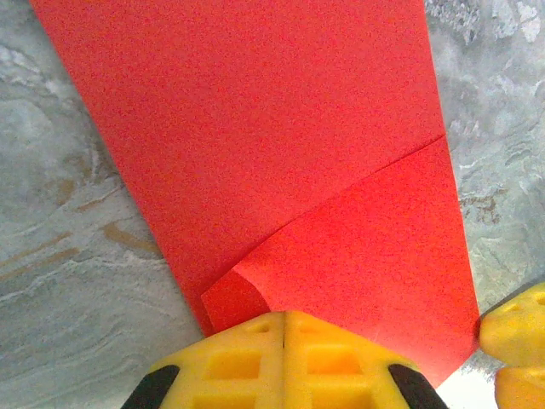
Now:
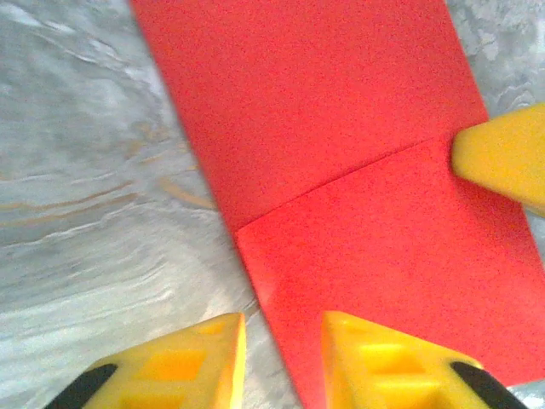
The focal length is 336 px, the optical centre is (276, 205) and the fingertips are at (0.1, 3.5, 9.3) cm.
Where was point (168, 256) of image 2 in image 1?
[125, 319]
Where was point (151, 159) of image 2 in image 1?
[93, 203]
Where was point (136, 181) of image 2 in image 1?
[75, 232]
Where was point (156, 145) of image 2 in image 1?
[98, 183]
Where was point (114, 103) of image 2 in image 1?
[34, 132]
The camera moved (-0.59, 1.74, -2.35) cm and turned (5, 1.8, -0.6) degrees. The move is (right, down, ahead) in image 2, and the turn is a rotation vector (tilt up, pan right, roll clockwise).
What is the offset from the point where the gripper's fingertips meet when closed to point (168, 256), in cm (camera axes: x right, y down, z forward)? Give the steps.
Match in image 1: (125, 319)
Lens distortion: small
Without the rotation = (125, 319) rotated by (-5, -1.8, 0.6) degrees = (105, 353)
Parallax in y = 353 - 256 = 97 px
Pixels from centre = 353 - 205 = 148 px
Depth = (focal length · move down - pixels from centre · move ahead) / parallax = (336 · 1.74 - 148 · (-2.35)) / 97 = (584.64 - (-347.8)) / 97 = 932.44 / 97 = 9.6 cm
Right of the camera = (x - centre x) · depth / focal length = (168 - 276) · 9.6 / 336 = -3.1 cm
Down from the camera = (y - centre y) · depth / focal length = (256 - 205) · 9.6 / 336 = 1.5 cm
From the fingertips = (right, down, depth) - fingertips = (-3.1, 1.5, 9.6) - (0.1, 3.5, 9.3) = (-3.2, -2.0, 0.3) cm
Would closing now pinch that exact spot? maybe
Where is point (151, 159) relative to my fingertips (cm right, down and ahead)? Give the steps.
Match in image 1: (93, 203)
Lens distortion: small
Without the rotation = (93, 203) rotated by (-5, -1.8, 0.6) degrees = (78, 231)
Parallax in x = 78 - 151 = -73 px
Pixels from centre = 78 - 276 = -198 px
Depth = (focal length · move right - pixels from centre · move ahead) / parallax = (336 · (-0.59) - (-198) · (-2.35)) / (-73) = (-198.24 - 465.3) / (-73) = -663.54 / (-73) = 9.1 cm
Right of the camera = (x - centre x) · depth / focal length = (151 - 276) · 9.1 / 336 = -3.4 cm
Down from the camera = (y - centre y) · depth / focal length = (159 - 205) · 9.1 / 336 = -1.2 cm
From the fingertips = (right, down, depth) - fingertips = (-3.4, -1.2, 9.1) - (0.1, 3.5, 9.3) = (-3.5, -4.7, -0.2) cm
Would closing now pinch that exact spot? no
